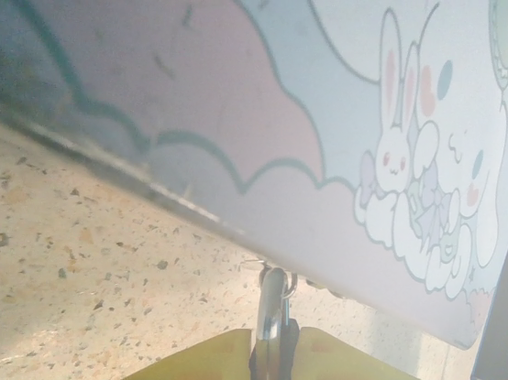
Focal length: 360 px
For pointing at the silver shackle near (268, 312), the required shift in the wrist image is up.
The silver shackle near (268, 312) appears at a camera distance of 79 mm.
